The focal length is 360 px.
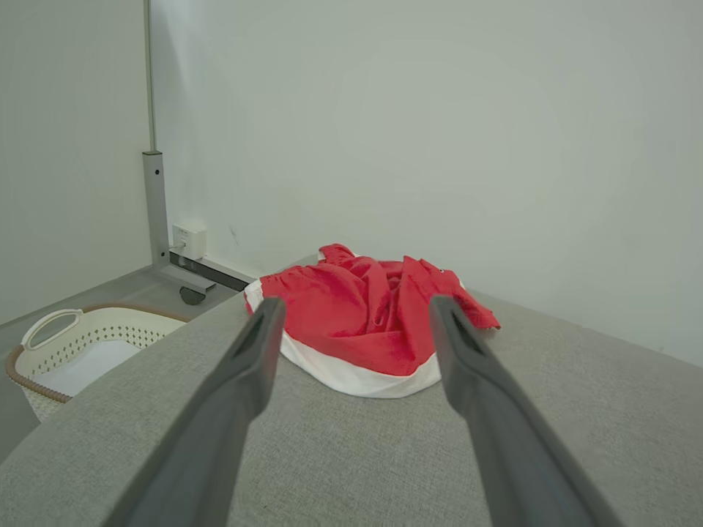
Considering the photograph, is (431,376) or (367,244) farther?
(367,244)

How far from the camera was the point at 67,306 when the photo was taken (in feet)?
2.49

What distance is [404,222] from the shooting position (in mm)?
783

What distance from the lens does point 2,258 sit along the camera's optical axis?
0.62 metres

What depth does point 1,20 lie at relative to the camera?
0.52 meters

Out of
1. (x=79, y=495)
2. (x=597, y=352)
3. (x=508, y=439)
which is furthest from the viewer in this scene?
(x=597, y=352)

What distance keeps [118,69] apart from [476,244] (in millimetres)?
815

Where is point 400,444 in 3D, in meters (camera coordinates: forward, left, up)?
(0.242, -0.034, -0.126)

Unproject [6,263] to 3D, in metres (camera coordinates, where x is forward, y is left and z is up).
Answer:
(0.626, 0.633, 0.002)

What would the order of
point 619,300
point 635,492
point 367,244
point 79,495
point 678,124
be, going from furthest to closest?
point 367,244 > point 619,300 > point 678,124 > point 635,492 > point 79,495

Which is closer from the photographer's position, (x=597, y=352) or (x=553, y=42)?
(x=597, y=352)

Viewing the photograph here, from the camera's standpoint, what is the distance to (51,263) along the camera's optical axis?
27.79 inches

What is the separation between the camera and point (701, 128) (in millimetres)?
550

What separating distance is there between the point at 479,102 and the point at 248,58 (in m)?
0.52

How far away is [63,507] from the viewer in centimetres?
18.1

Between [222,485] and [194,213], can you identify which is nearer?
[222,485]

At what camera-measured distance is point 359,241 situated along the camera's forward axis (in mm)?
837

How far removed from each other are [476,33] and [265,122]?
476mm

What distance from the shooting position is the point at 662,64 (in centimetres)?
55.0

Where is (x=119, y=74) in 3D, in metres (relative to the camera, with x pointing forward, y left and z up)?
(0.734, 0.479, 0.392)

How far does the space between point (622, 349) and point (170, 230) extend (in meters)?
1.08

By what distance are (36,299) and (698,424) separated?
1.02 metres

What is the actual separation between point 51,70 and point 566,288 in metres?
1.02
